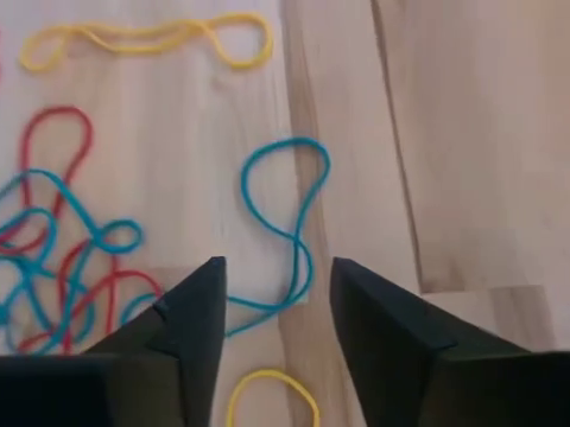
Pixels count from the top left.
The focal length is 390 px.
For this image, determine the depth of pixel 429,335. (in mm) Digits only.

68

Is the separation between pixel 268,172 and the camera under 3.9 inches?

no

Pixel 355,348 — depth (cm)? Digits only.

9.1

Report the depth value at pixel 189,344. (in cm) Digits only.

6.2

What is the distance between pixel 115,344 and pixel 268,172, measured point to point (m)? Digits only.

0.126

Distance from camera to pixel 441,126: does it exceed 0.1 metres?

yes

